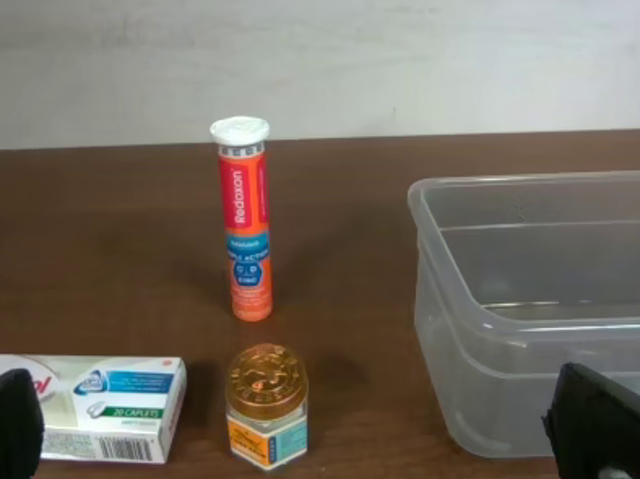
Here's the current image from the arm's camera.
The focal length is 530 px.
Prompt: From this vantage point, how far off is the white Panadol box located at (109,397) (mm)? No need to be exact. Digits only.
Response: 266

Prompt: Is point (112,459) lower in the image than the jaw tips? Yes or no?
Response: Yes

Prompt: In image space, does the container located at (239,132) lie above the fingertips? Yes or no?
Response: Yes

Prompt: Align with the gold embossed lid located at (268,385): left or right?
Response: left

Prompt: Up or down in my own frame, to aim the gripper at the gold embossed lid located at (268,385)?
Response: down

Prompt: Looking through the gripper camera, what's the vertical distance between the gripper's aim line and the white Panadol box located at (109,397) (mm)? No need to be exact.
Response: down: 131

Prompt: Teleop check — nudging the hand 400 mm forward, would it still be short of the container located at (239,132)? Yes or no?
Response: No

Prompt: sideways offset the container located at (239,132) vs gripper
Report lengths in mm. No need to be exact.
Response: left: 33

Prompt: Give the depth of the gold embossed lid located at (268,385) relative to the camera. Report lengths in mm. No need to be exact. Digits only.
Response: 246

